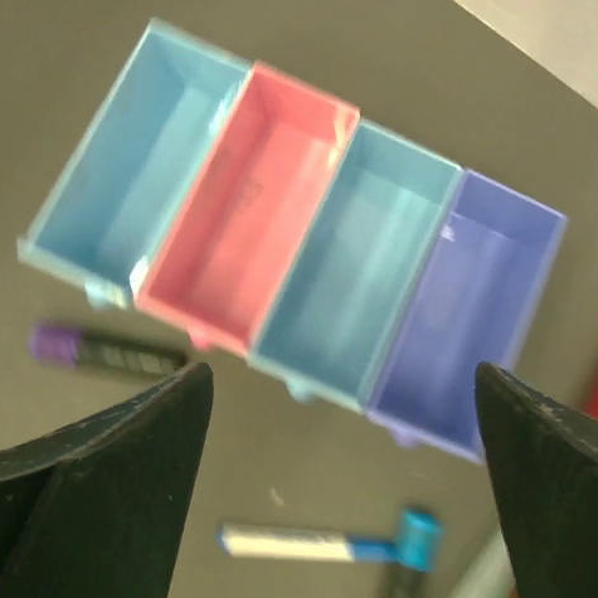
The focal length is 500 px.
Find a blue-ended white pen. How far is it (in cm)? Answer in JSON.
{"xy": [242, 540], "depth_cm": 34.5}
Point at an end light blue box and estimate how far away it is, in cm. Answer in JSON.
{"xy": [98, 229], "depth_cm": 35.5}
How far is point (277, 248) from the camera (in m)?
0.371
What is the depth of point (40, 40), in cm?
37.9
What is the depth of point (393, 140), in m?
0.327
